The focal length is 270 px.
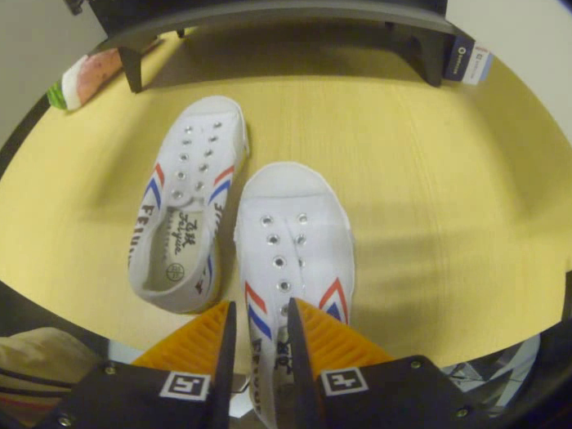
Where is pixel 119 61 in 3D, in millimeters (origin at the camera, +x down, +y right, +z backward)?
(-334, -313, -345)

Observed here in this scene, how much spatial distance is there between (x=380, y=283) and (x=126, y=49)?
444mm

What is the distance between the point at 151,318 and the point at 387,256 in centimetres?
20.8

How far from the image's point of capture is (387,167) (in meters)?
0.236

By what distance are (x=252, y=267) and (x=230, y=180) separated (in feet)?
0.254

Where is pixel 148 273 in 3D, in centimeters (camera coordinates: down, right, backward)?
(5.0, -9.7, -16.5)

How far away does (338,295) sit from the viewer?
0.165 meters

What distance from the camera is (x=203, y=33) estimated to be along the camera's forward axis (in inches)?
16.23

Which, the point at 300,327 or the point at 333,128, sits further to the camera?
the point at 333,128

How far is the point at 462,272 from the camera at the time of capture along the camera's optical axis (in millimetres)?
189

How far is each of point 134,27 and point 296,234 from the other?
0.365m

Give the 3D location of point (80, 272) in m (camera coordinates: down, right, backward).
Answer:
(0.076, -0.214, -0.209)

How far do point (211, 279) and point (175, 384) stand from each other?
109 millimetres

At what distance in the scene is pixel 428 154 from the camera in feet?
0.786

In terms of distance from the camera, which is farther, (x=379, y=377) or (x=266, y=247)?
(x=266, y=247)

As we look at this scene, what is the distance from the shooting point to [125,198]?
242 mm

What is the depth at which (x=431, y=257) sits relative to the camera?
0.198m

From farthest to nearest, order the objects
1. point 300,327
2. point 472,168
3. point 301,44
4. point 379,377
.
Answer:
point 301,44
point 472,168
point 300,327
point 379,377

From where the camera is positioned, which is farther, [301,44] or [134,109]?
[301,44]

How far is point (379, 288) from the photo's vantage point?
0.192 metres

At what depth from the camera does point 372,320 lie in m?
0.182

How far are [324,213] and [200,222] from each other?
0.102 metres

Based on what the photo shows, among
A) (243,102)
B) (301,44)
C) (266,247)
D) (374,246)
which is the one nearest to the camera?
(266,247)
